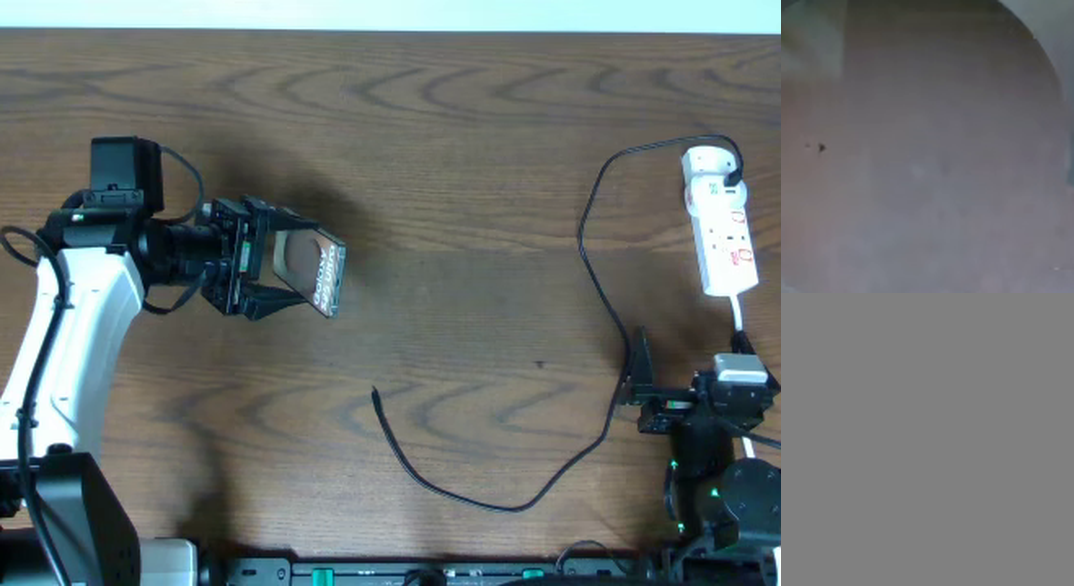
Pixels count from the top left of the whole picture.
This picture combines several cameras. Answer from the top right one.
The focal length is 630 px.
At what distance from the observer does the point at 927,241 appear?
0.081 meters

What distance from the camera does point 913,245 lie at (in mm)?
81

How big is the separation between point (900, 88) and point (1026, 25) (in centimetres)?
1.6

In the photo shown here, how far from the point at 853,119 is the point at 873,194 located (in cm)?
1.0

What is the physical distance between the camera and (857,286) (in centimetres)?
8.3

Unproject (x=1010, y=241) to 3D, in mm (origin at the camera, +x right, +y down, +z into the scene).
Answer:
(11, 12, 81)

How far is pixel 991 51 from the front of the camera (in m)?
0.073

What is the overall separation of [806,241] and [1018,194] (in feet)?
0.090

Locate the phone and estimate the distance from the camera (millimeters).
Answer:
(880, 160), 77 millimeters

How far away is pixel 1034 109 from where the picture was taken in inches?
2.97

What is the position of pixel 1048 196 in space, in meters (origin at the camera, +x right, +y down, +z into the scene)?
(0.015, 0.006, 0.079)

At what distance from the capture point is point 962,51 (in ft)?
0.240

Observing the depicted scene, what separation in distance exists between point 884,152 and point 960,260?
0.058ft

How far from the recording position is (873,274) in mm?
82

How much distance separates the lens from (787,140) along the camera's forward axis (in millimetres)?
76
